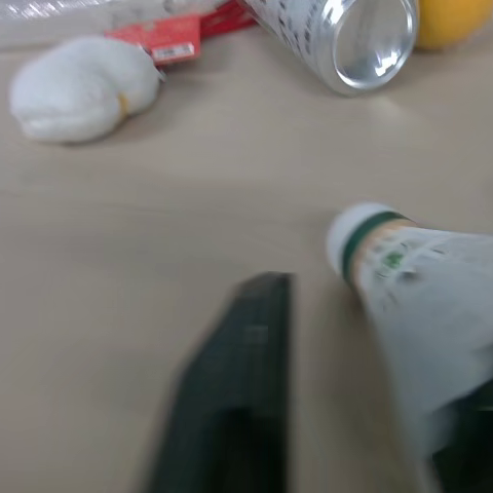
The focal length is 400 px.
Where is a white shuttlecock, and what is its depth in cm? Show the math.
Location: (73, 92)
Edges: (21, 124), (145, 54)
Size in pixels = √((145 - 21)² + (124 - 54)²) = 142 px
Actual size ≈ 7.2 cm
Depth = focal length × actual size / size in pixels = 400 × 7.2 / 142 = 20.3 cm
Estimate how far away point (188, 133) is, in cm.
20.5
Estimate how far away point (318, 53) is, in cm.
19.5
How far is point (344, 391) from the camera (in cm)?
9.6
